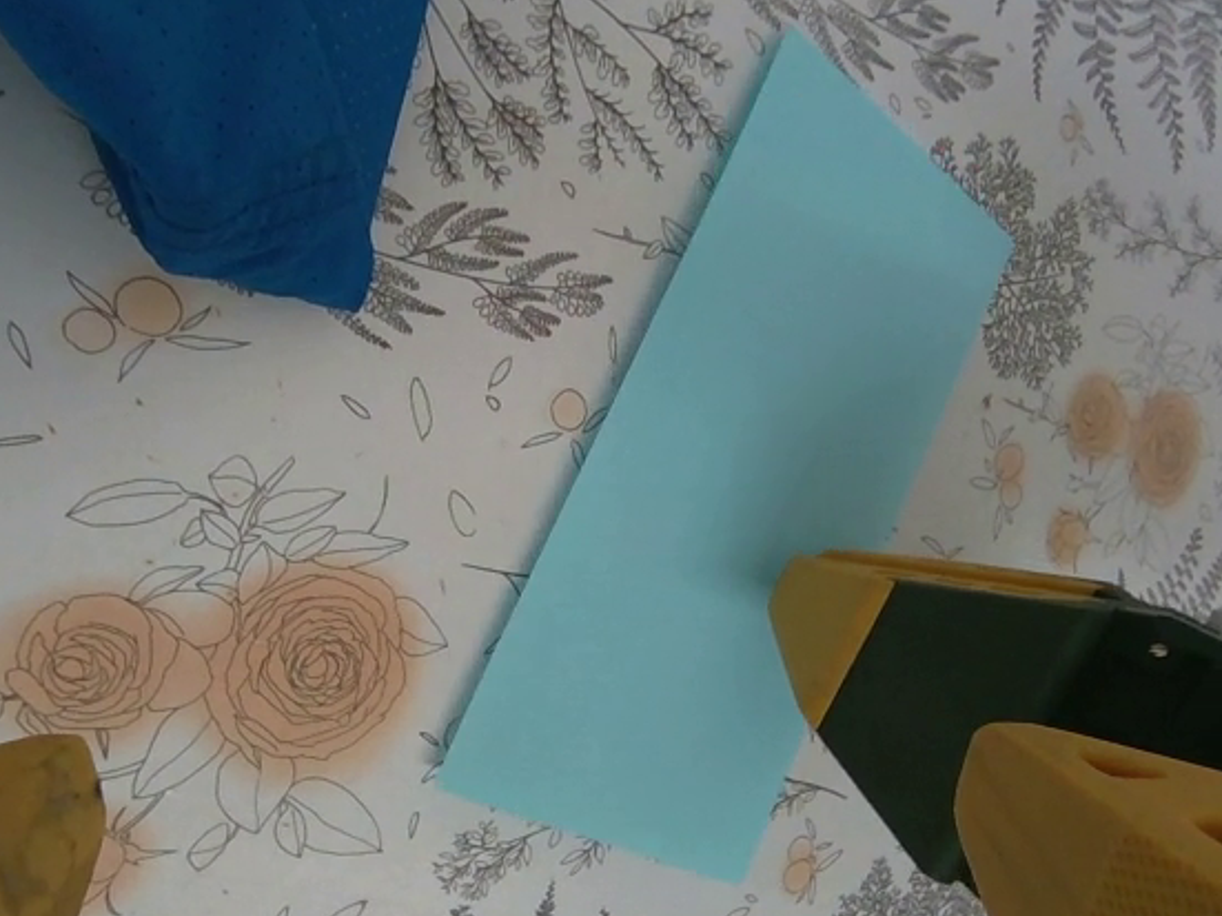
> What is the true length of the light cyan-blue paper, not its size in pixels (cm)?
19.9
